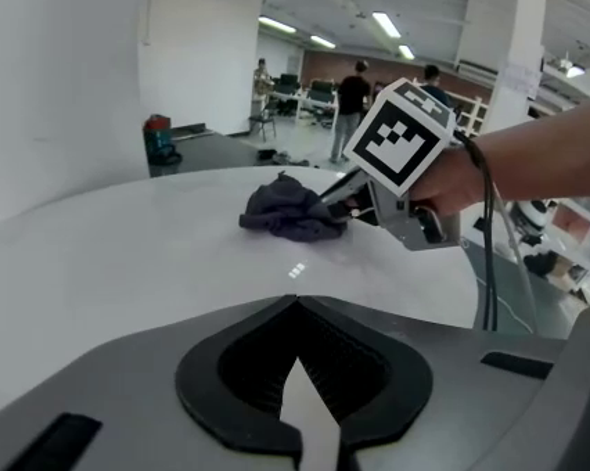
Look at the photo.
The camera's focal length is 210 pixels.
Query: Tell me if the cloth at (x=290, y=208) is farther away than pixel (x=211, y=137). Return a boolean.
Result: False
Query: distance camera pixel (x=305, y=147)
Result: It's about 11.5 feet away.
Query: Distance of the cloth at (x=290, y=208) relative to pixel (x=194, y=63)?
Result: I get 10.9 feet.
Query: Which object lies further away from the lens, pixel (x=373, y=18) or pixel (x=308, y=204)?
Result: Probably pixel (x=373, y=18).
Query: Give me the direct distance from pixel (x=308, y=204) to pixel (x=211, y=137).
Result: Straight line: 9.9 feet.
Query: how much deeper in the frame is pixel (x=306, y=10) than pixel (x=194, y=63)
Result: Around 1.7 feet deeper.
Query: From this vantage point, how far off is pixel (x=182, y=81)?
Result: Its depth is about 7.2 feet.
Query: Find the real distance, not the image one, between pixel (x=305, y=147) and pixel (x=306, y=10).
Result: About 9.7 feet, straight-line.
